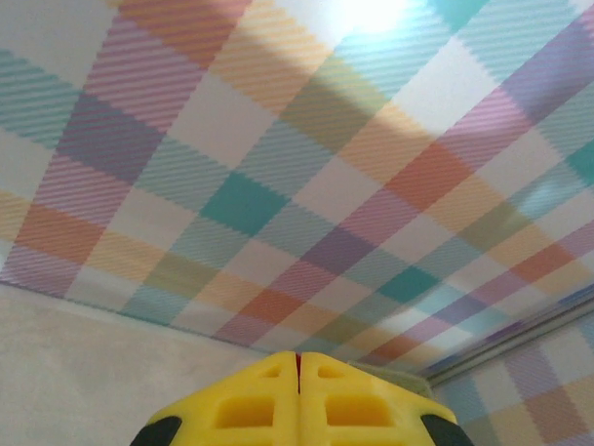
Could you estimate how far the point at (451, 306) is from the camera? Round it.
76 centimetres

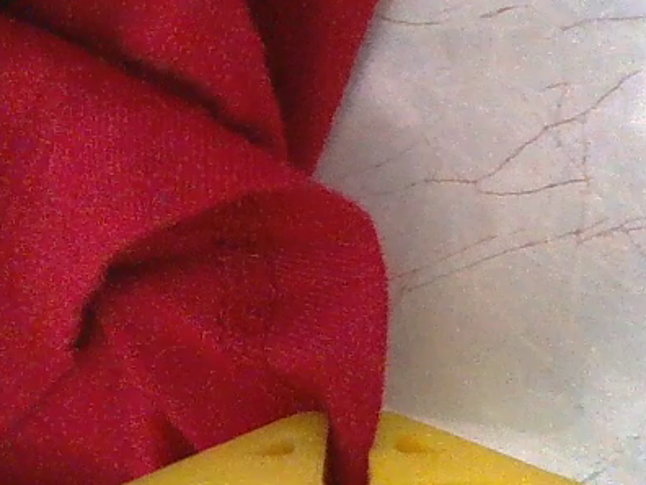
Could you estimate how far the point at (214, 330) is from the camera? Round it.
9 centimetres

